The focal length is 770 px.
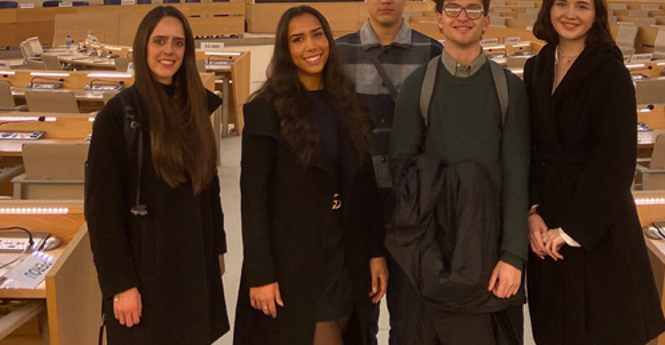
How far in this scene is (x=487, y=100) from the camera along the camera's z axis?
2093mm

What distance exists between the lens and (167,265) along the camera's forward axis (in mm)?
2163

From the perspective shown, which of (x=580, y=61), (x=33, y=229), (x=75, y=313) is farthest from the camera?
(x=33, y=229)

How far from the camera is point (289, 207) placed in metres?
2.15

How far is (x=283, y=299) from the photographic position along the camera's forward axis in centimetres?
217

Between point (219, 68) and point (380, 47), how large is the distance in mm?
6327

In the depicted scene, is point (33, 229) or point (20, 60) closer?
point (33, 229)

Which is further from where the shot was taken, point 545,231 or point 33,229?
point 33,229

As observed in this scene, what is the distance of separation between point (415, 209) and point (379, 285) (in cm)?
31

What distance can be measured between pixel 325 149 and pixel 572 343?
868 millimetres

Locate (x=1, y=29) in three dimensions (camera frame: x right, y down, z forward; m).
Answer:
(-6.50, -2.81, 15.36)

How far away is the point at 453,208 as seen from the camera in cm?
206

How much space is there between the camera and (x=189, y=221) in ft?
7.16

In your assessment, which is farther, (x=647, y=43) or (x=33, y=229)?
(x=647, y=43)

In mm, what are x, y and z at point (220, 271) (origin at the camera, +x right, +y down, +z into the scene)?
(-349, 308, 2421)

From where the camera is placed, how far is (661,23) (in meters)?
15.3

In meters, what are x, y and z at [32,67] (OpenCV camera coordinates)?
(-4.07, -1.43, 10.60)

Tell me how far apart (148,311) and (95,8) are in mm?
15053

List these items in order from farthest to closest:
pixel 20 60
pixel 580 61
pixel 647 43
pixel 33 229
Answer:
pixel 20 60 → pixel 647 43 → pixel 33 229 → pixel 580 61

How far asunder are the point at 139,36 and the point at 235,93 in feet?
20.7

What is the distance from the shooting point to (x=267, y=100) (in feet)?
7.01

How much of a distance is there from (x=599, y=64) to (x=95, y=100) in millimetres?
5636

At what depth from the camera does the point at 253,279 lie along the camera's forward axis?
7.03ft
